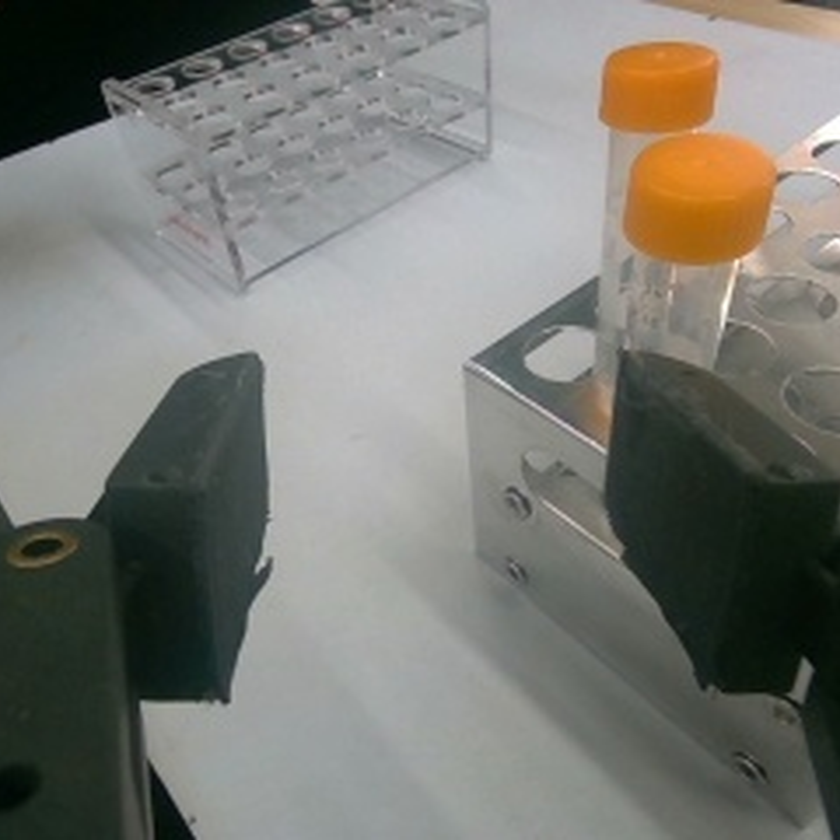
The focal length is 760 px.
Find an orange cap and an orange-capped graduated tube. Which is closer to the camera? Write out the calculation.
Orange cap: pixel (659, 75), depth ≈ 13.7 cm
Orange-capped graduated tube: pixel (701, 187), depth ≈ 11.0 cm
Compare the depths: 11.0 < 13.7
Closer: orange-capped graduated tube
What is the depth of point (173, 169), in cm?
31.8
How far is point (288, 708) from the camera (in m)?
0.19
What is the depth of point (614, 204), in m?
0.16
